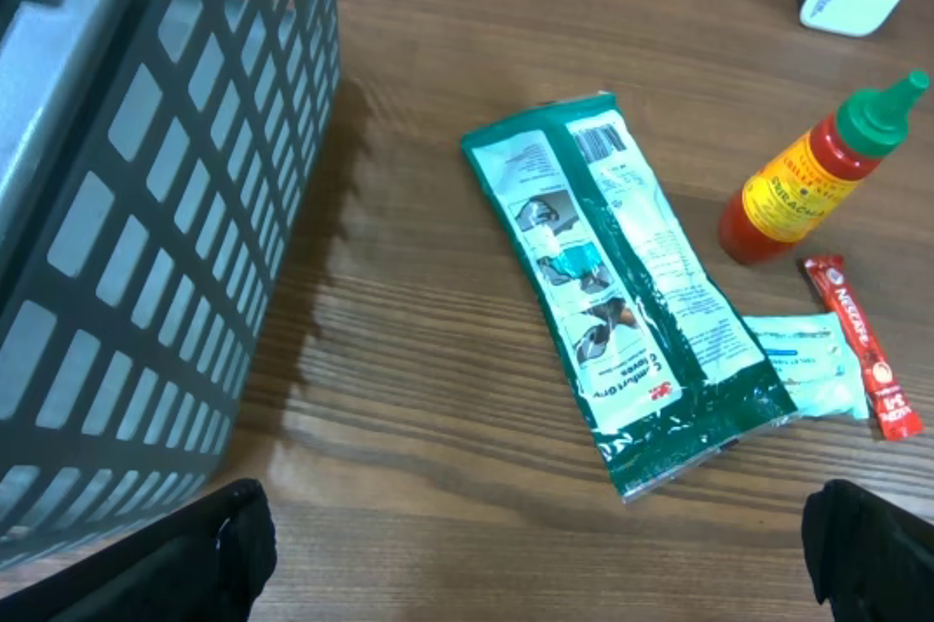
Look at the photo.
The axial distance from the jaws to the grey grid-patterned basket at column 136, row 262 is 105 mm.
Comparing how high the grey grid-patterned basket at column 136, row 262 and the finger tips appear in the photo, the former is higher.
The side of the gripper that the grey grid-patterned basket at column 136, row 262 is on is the left.
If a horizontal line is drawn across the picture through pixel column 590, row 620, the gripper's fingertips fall above it.
